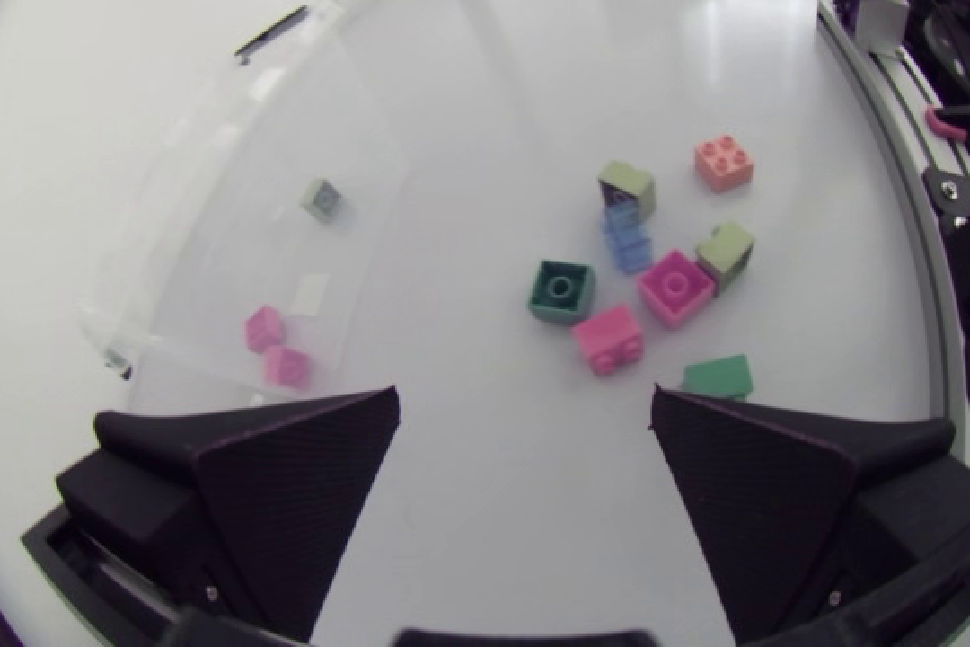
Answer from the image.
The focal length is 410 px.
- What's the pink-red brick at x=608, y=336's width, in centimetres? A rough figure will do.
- 3 cm
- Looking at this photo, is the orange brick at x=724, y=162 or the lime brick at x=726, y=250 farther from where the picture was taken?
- The orange brick
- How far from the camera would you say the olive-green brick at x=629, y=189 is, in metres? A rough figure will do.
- 0.24 m
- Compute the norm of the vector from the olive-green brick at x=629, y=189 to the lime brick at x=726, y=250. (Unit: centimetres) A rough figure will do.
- 7 cm
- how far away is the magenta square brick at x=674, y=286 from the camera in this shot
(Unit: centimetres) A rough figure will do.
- 22 cm
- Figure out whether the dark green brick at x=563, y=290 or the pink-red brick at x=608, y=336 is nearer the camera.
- The pink-red brick
